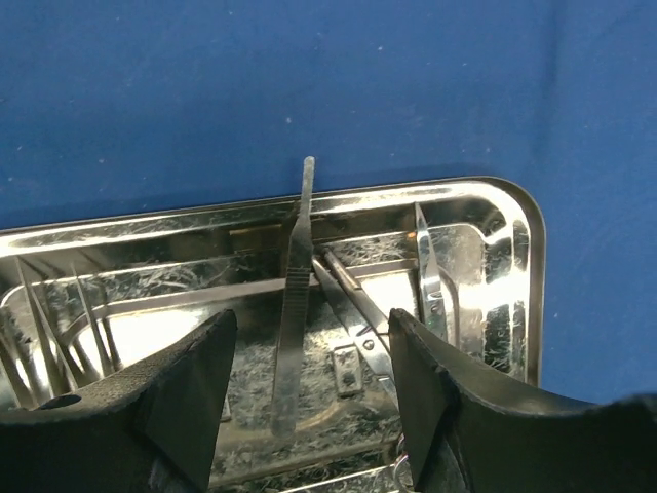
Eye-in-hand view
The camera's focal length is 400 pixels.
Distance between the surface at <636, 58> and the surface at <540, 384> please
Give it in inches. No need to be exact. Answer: roughly 6 inches
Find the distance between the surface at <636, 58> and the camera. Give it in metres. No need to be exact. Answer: roughly 0.18 metres
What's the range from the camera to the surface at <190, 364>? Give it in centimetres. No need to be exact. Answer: roughly 10 centimetres
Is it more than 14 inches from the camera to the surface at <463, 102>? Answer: no
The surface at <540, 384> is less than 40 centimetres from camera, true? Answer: yes
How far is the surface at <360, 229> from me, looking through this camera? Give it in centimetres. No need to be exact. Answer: roughly 17 centimetres
